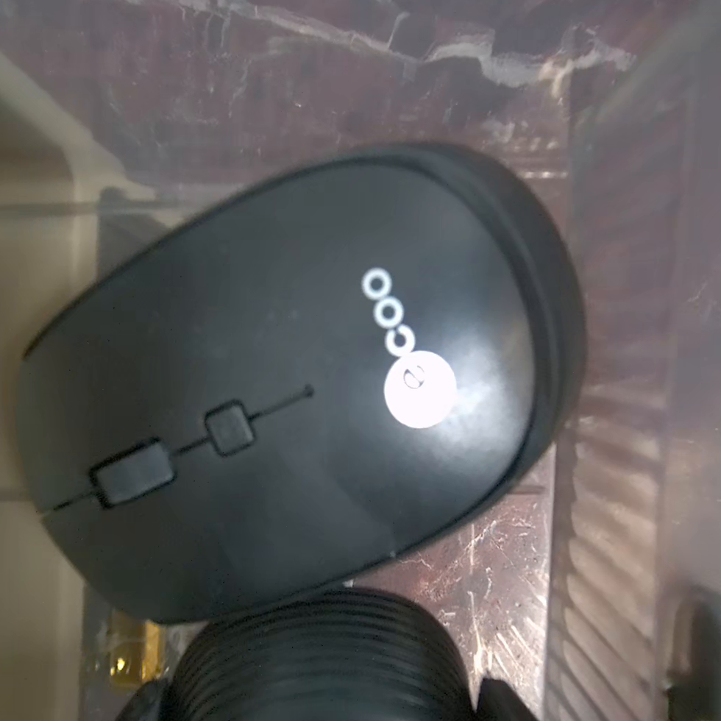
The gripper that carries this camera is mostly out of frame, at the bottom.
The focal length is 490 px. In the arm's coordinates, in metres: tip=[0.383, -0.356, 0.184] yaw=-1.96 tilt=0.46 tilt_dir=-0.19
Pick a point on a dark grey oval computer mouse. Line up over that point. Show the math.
Dark grey oval computer mouse: pixel (307, 383)
Going straight down, the gripper lands at: (323, 699)
Error right in the image ~ 0.000 m
Error up in the image ~ 0.056 m
Image right, in the arm's axes = (cos(yaw), sin(yaw)) = (cos(-1.96), sin(-1.96)) = (-0.379, -0.925)
Image up, in the arm's axes = (-sin(yaw), cos(yaw)) = (0.925, -0.379)
Move = error right * image right + error up * image up = 0.000 * (-0.379, -0.925) + 0.056 * (0.925, -0.379) = (0.052, -0.021) m
Target = tip + move = (0.383, -0.356) + (0.052, -0.021) = (0.435, -0.377) m
Length of the move = sqrt(0.052**2 + (-0.021)**2) = 0.056 m
Lined up already (within 0.02 m)? 0.056 >= 0.02, so no
